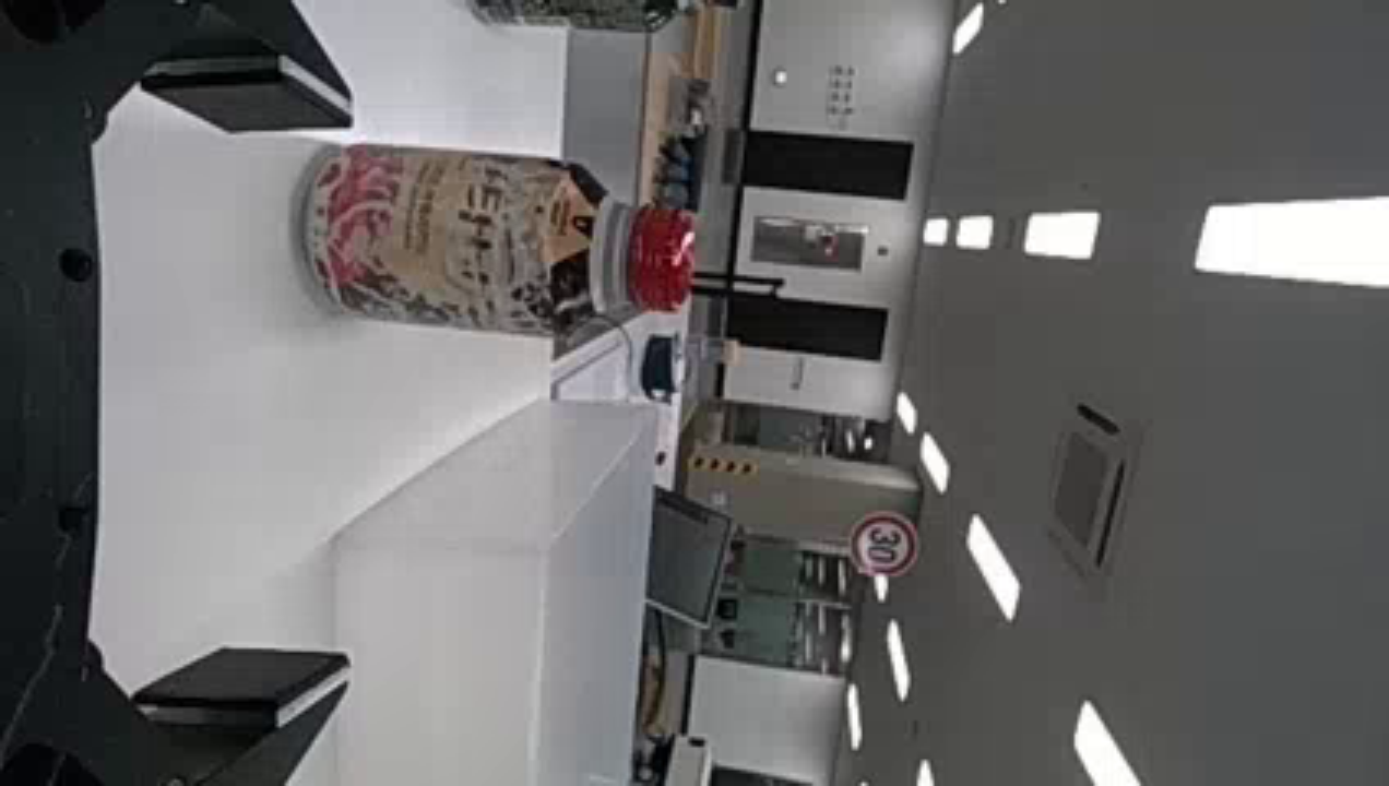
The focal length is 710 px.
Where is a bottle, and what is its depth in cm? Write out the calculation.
Position in the image: (470, 240)
Edges: (307, 226), (692, 260)
Apparent size = √((692 − 307)² + (260 − 226)²) = 386 px
Physical size ≈ 13.1 cm
Distance = focal length × physical size / apparent size = 710 × 13.1 / 386 = 24.1 cm
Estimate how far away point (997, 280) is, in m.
5.185
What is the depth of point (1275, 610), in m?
2.331
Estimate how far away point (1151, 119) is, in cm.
341.1
